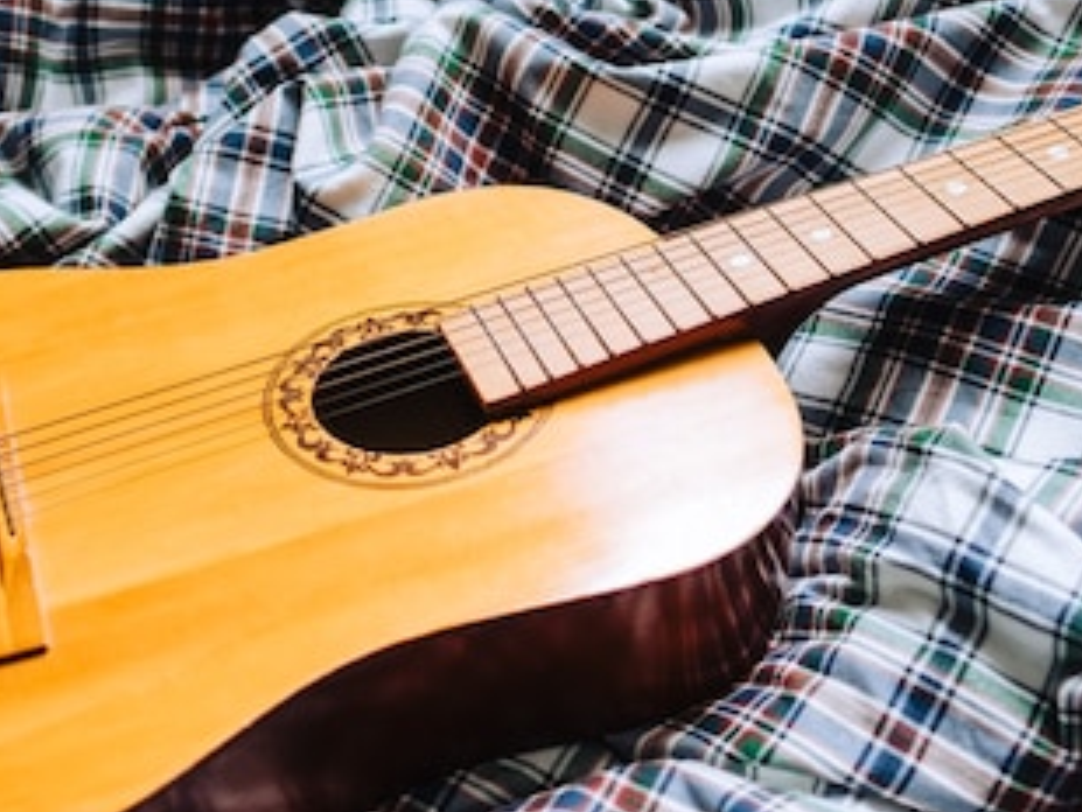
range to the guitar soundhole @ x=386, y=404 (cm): 88
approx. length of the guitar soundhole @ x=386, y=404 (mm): 123
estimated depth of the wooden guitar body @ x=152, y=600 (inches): 30
